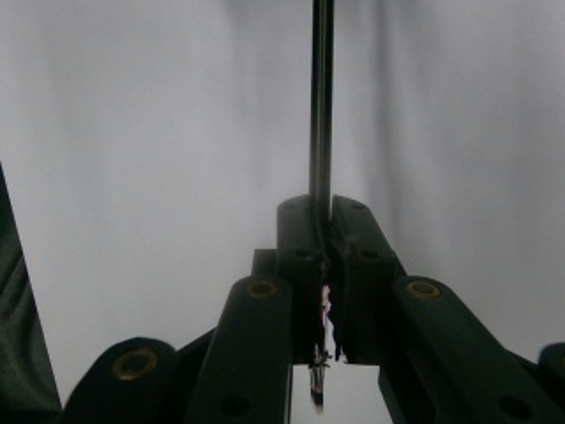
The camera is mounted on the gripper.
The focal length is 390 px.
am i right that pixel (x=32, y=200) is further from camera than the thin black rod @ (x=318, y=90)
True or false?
true
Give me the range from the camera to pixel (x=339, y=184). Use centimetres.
Somewhere near 18.3 centimetres.
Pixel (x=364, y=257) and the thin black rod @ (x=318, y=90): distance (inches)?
The distance is about 2.0 inches.
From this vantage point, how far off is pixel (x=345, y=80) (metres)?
About 0.179 metres from the camera.
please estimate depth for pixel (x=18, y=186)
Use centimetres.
Around 20.2 centimetres.
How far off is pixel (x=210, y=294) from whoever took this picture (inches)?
Maybe 7.7 inches.
